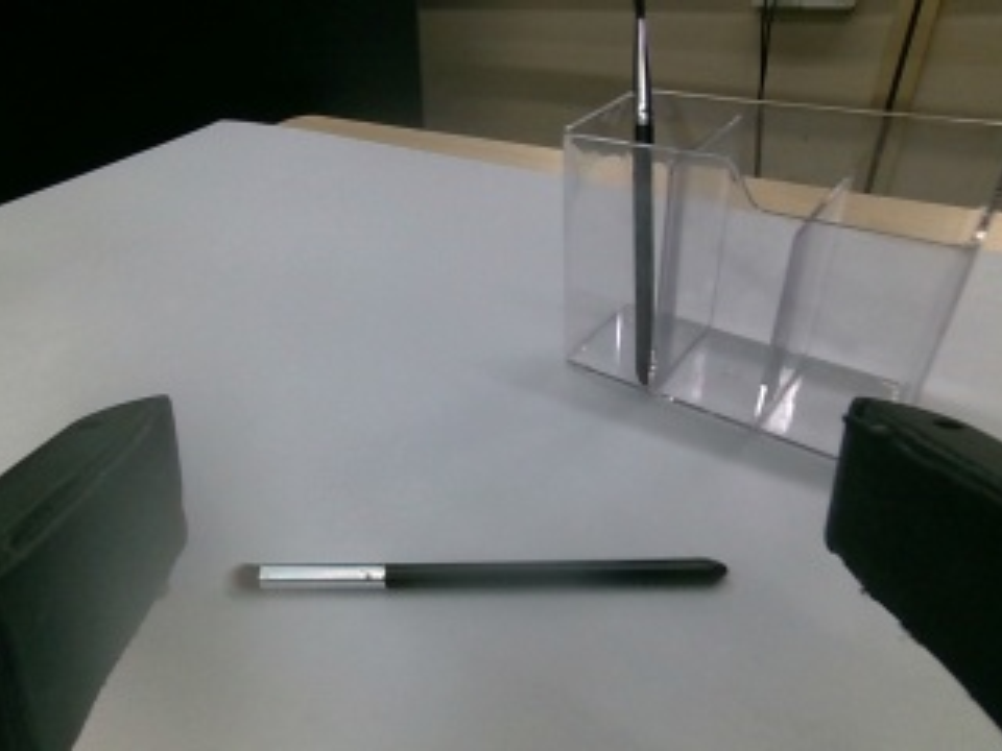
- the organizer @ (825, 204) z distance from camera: 8 inches.
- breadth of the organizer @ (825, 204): 5 inches.
